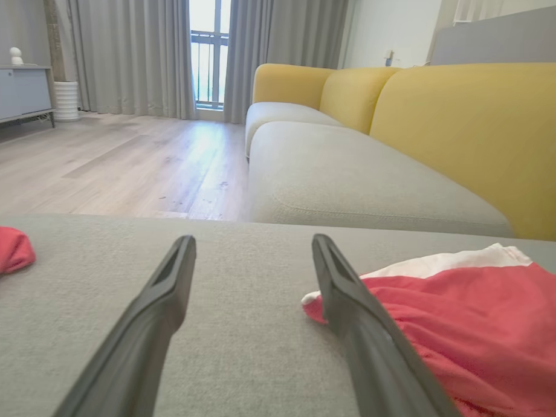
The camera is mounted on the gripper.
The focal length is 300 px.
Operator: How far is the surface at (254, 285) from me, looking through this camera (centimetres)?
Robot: The depth is 27.2 centimetres.
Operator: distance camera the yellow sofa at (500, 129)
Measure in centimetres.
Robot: That's 79.2 centimetres.
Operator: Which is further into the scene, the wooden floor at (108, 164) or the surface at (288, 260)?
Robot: I'd go with the wooden floor at (108, 164).
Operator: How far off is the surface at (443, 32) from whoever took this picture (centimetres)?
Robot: 161.7 centimetres from the camera.
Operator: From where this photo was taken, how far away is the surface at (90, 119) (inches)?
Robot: The depth is 116.3 inches.
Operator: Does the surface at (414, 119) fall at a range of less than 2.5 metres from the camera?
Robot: yes
